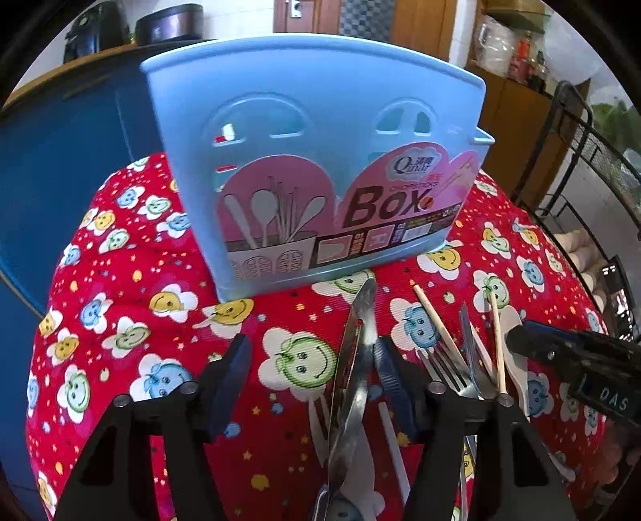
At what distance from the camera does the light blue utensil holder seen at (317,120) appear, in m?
The light blue utensil holder seen at (317,120) is at a depth of 0.074 m.
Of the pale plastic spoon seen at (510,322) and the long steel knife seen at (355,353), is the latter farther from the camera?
no
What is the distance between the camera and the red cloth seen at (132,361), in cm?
The red cloth seen at (132,361) sits 10.6 cm from the camera.
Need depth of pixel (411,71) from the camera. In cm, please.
Pixel (411,71) sits 6.4 cm from the camera.
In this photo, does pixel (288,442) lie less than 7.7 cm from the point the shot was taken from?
no
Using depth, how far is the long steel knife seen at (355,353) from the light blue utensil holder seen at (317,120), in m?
The distance from the long steel knife seen at (355,353) to the light blue utensil holder seen at (317,120) is 0.095 m.
